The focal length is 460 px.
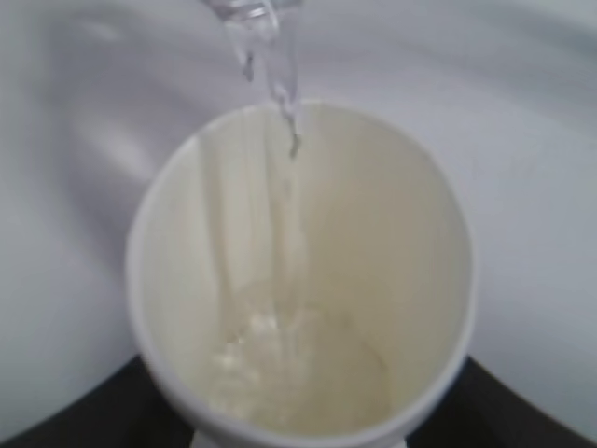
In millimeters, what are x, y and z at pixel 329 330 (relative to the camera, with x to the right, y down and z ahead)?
(11, 42, 158)

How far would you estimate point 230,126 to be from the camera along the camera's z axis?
0.107 m

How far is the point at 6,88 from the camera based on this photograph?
0.877 feet

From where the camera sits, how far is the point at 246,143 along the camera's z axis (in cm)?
11.3

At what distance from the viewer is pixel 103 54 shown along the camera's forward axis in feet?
0.977

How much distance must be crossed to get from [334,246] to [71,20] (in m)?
0.287

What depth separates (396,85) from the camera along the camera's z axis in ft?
0.989

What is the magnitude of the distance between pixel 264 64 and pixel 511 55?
183mm

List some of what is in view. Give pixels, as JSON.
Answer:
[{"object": "water stream", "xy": [281, 93]}, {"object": "cup", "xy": [410, 261]}]

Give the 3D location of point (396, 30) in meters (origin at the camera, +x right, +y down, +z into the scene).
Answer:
(0.075, -0.136, 0.352)

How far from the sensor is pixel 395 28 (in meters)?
0.354

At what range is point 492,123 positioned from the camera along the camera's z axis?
0.281m

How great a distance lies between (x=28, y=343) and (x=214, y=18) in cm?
25.9

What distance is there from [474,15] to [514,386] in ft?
1.033

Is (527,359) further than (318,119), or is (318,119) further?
(527,359)

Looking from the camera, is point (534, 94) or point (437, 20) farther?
point (437, 20)

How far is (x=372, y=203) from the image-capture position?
12.4cm

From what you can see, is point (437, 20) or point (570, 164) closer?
point (570, 164)
